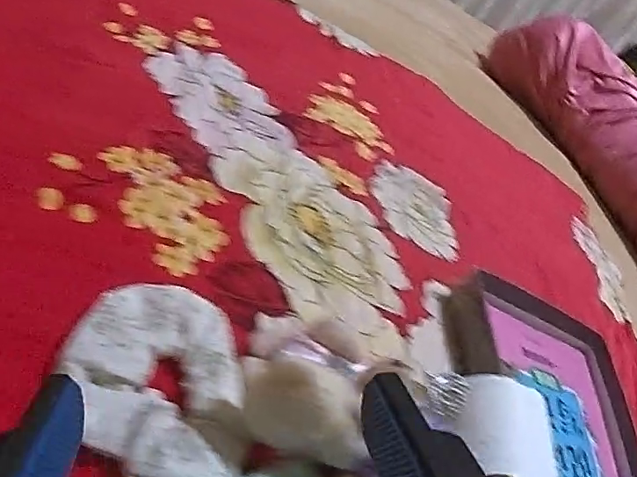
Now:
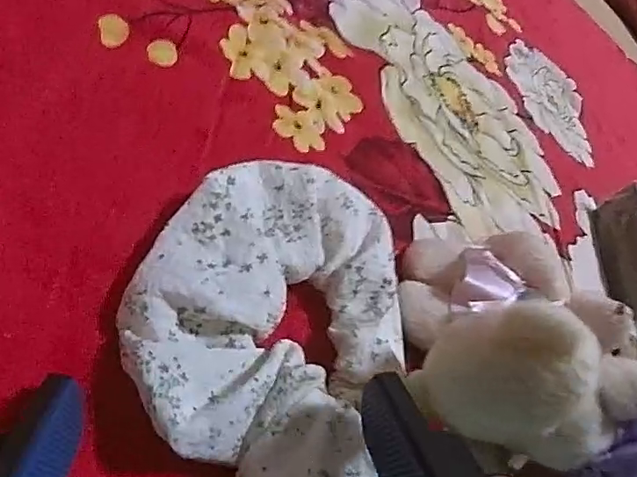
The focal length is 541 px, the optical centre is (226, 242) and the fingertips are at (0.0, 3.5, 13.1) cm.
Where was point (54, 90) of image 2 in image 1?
[11, 237]
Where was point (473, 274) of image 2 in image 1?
[291, 349]
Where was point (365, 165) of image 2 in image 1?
[224, 281]
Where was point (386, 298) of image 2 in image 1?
[220, 365]
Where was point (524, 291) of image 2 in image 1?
[330, 358]
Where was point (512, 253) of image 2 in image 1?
[322, 334]
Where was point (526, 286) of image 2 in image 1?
[334, 355]
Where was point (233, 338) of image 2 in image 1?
[119, 386]
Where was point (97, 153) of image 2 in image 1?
[39, 280]
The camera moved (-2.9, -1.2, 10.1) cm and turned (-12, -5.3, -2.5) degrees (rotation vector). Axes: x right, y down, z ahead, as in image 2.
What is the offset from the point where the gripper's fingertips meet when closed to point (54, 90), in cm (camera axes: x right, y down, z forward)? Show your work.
In image 1: (11, 237)
Lens distortion: too large to triangulate
Depth by eye ≈ 16.4 cm
Right of the camera ≈ -5.6 cm
Down from the camera ≈ -4.9 cm
Offset = (right, down, depth) − fingertips = (-5.6, -4.9, 16.4) − (0.0, 3.5, 13.1) = (-5.6, -8.4, 3.3) cm
Between the fingers? no
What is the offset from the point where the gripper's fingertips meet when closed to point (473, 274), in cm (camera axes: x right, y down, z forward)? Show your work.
In image 1: (291, 349)
Lens distortion: too large to triangulate
Depth by eye ≈ 17.5 cm
Right of the camera ≈ 8.6 cm
Down from the camera ≈ 1.1 cm
Offset = (right, down, depth) − fingertips = (8.6, 1.1, 17.5) − (0.0, 3.5, 13.1) = (8.6, -2.4, 4.4) cm
Between the fingers? no
